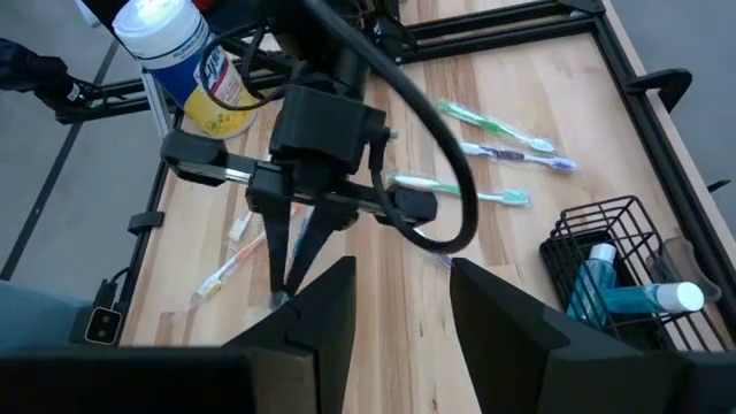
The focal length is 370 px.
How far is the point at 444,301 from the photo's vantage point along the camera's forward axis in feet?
1.469

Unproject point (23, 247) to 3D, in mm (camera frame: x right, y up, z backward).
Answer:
(-1610, -186, -1727)

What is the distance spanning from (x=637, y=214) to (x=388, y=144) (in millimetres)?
338

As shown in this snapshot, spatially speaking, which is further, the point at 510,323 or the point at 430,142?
the point at 430,142

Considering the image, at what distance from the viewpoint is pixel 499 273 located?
450 millimetres

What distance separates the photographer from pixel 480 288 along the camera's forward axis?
8.3cm

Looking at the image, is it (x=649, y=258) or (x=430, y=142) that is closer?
(x=649, y=258)

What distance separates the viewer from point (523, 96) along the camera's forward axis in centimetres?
56.3

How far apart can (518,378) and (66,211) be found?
7.456 ft

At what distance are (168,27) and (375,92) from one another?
31.3 centimetres

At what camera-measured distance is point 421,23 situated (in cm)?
65.4

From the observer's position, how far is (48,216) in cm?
179.4

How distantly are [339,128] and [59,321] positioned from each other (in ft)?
1.695

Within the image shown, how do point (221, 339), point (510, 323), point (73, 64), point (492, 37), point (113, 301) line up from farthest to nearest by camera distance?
point (73, 64)
point (492, 37)
point (113, 301)
point (221, 339)
point (510, 323)

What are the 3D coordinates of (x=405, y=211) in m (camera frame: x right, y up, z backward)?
(0.025, -0.002, -0.250)

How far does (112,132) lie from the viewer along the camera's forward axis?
1.987 m

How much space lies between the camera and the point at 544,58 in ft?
1.933

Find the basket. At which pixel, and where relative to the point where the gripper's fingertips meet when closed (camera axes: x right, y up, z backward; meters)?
[622, 274], offset (0.273, -0.055, -0.302)
